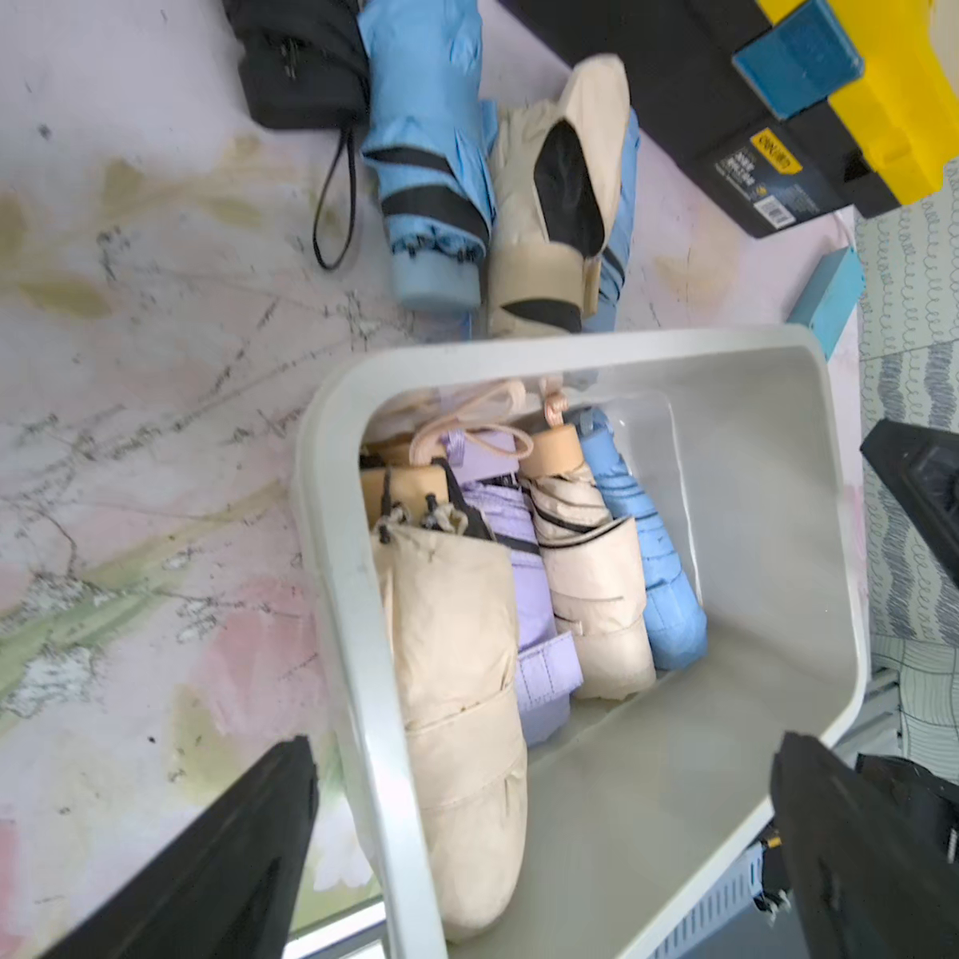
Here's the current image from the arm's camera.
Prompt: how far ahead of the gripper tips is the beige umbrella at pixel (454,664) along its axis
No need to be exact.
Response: The beige umbrella at pixel (454,664): 0.08 meters.

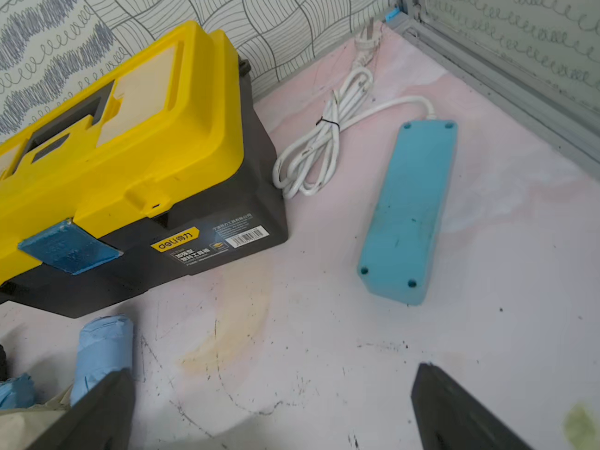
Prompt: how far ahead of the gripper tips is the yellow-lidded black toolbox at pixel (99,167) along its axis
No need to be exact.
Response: The yellow-lidded black toolbox at pixel (99,167): 0.15 meters.

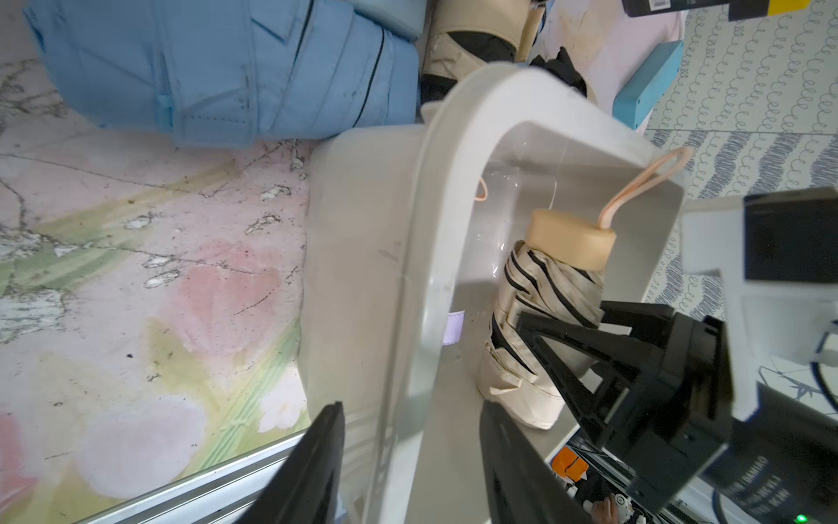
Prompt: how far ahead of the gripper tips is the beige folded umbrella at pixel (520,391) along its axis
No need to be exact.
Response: The beige folded umbrella at pixel (520,391): 0.10 meters.

